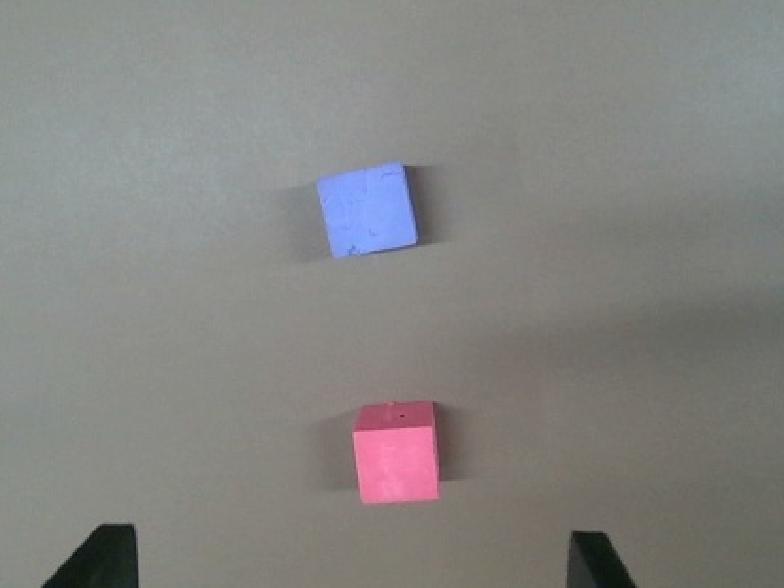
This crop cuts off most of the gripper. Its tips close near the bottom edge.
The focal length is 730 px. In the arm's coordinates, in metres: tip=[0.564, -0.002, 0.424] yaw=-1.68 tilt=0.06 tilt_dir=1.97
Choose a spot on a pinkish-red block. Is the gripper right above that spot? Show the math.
Pinkish-red block: pixel (396, 434)
Where the gripper would land: (416, 310)
Offset right in the image ≈ -0.014 m
Offset up in the image ≈ -0.086 m
Image right, in the arm's axes = (cos(yaw), sin(yaw)) = (cos(-1.68), sin(-1.68)) = (-0.109, -0.994)
Image up, in the arm's axes = (-sin(yaw), cos(yaw)) = (0.994, -0.109)
Move = offset right · image right + offset up · image up = -0.014 · (-0.109, -0.994) + (-0.086) · (0.994, -0.109) = (-0.084, 0.023) m
New position = tip + move = (0.564, -0.002) + (-0.084, 0.023) = (0.480, 0.021) m
Distance to move = √((-0.084)² + 0.023²) = 0.087 m
Lined up (within 0.02 m)? 0.087 ≥ 0.02, so no
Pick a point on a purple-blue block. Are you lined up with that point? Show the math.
Purple-blue block: pixel (366, 202)
Where the gripper would land: (416, 310)
Offset right in the image ≈ -0.032 m
Offset up in the image ≈ 0.087 m
Image right, in the arm's axes = (cos(yaw), sin(yaw)) = (cos(-1.68), sin(-1.68)) = (-0.109, -0.994)
Image up, in the arm's axes = (-sin(yaw), cos(yaw)) = (0.994, -0.109)
Move = offset right · image right + offset up · image up = -0.032 · (-0.109, -0.994) + 0.087 · (0.994, -0.109) = (0.090, 0.022) m
New position = tip + move = (0.564, -0.002) + (0.090, 0.022) = (0.654, 0.020) m
Distance to move = √(0.090² + 0.022²) = 0.093 m
Lined up (within 0.02 m)? 0.093 ≥ 0.02, so no
